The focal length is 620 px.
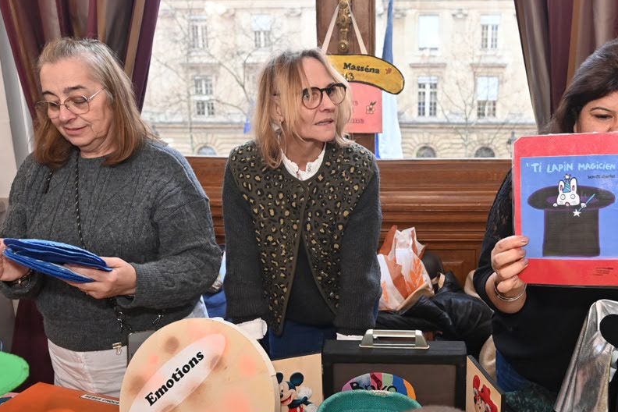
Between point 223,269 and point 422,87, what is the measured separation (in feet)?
4.39

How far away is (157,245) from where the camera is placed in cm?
192

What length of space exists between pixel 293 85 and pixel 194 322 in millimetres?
917

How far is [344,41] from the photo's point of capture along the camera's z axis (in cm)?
305

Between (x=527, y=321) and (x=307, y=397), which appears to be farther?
(x=527, y=321)

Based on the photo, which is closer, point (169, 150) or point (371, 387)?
point (371, 387)

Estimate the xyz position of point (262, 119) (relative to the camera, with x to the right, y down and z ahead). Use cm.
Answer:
(-13, -26, 203)

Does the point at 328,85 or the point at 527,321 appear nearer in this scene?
the point at 527,321

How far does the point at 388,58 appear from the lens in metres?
3.10

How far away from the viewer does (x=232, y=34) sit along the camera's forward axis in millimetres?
3298

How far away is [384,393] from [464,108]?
2.32 m

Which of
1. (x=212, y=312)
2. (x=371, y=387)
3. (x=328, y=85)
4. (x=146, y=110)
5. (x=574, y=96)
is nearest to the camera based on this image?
(x=371, y=387)

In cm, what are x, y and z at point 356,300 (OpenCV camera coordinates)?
(15, 30, 193)

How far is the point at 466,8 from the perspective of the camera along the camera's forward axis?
3.02 metres

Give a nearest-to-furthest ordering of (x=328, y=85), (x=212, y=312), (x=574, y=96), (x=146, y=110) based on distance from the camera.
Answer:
1. (x=574, y=96)
2. (x=328, y=85)
3. (x=212, y=312)
4. (x=146, y=110)

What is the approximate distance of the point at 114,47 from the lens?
3.04 metres

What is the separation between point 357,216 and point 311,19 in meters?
1.54

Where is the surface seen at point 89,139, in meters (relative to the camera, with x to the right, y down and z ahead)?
(-0.59, -0.18, 1.90)

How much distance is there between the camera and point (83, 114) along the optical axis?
187cm

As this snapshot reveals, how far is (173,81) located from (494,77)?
162cm

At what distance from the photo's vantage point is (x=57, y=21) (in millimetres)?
3009

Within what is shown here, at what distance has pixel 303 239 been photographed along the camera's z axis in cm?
196

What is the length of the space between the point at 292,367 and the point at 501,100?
7.20 feet
